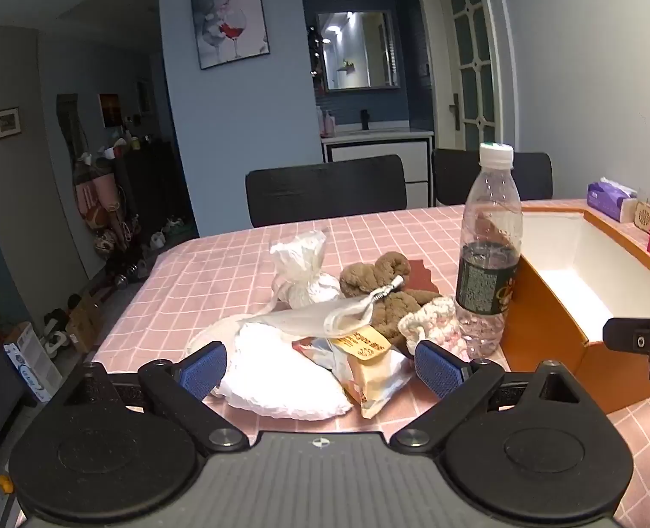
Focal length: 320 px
Prompt: Tell me the distance from the viewpoint to the orange cardboard box at (545, 325).
Response: Looks like 23.1 cm.

Prompt: So how far is the crumpled white plastic bag at (285, 381) from the fuzzy brown plush toy at (383, 278)?
Response: About 15.6 cm.

Prompt: The pink checked tabletop at (216, 265) to the knotted white bag at (306, 274), how far?
Response: Approximately 29.9 cm.

Prompt: What depth would a depth sensor at the camera report for the fuzzy brown plush toy at (383, 278)?
Response: Its depth is about 35.4 cm.

Prompt: Estimate depth: the yellow-labelled snack packet at (370, 359).
Response: Looks like 28.1 cm.

Prompt: Not the pixel distance, the real one: how far is the yellow-labelled snack packet at (370, 359) from the orange cardboard box at (545, 325)?
Response: Roughly 16.6 cm in a straight line.

Prompt: What's the extra depth of the pink checked tabletop at (216, 265) beyond the crumpled white plastic bag at (285, 381)?
Response: It's 34.3 cm deeper.

Prompt: What distance separates the knotted white bag at (306, 274) from the camera?
Response: The camera is 39.4 cm from the knotted white bag at (306, 274).

